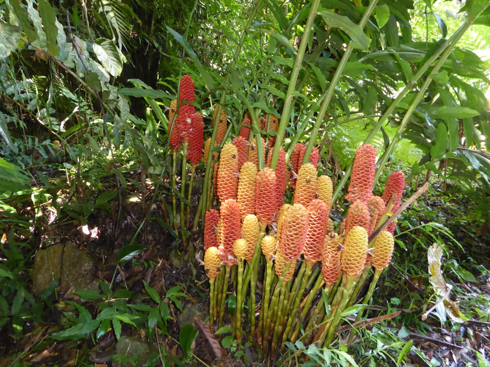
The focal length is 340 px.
Question: Estimate the red ginger cone near <229, 230>'s real width, not how big it looks in the image. I need it in meters. Round it.
Answer: 0.06 m

Question: Which would measure longer end to end, the yellow ginger cone near <228, 173> or the bamboo-like stem near <183, 191>?
Answer: The bamboo-like stem

Question: narrower than 0.04 m, the bamboo-like stem near <183, 191>? Return a boolean.
Answer: True

